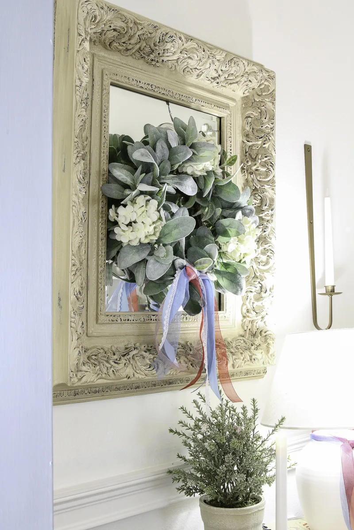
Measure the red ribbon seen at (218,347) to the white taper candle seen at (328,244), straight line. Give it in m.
around 0.55 metres
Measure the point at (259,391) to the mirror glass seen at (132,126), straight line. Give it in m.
around 0.73 metres
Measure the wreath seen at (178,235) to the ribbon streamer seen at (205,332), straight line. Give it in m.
around 0.23 metres
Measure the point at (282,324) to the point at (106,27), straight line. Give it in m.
around 0.88 metres
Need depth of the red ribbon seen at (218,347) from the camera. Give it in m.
around 1.56 metres
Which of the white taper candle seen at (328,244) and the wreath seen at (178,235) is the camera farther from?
the white taper candle
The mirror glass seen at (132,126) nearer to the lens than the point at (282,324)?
yes
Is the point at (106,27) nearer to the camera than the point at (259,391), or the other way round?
the point at (106,27)
